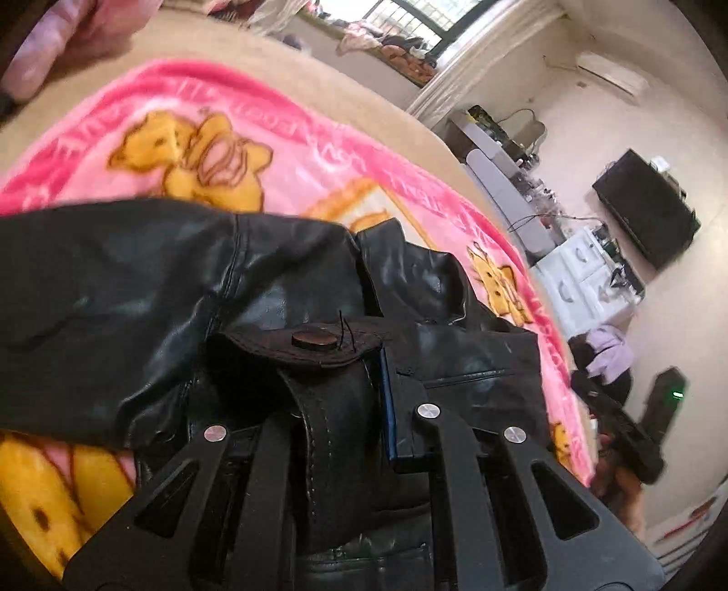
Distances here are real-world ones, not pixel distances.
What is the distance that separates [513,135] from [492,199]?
3.761 ft

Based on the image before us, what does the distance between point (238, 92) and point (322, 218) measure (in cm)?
31.5

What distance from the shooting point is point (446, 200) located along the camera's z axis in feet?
2.048

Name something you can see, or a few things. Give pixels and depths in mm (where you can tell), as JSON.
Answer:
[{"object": "black TV", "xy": [645, 218]}, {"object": "pink cartoon blanket", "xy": [282, 136], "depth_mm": 362}, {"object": "black leather jacket", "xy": [136, 291], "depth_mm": 123}]

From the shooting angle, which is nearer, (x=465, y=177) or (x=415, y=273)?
(x=415, y=273)

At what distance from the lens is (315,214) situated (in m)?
0.303

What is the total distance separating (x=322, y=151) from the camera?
0.410m

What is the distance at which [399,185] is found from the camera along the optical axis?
50.4 centimetres

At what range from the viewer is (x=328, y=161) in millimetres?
401

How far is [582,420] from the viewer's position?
496 millimetres

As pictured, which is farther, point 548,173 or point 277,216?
point 548,173

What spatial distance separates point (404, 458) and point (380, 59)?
9.209 ft

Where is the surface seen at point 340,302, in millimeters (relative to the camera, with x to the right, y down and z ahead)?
(-19, 10, 231)

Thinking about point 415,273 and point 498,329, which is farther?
point 498,329

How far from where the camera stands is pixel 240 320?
0.532ft

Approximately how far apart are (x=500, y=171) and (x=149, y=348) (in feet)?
7.553

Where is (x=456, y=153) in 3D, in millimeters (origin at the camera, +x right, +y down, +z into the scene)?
(926, -1357, 2461)

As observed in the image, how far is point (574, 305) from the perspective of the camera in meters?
1.203
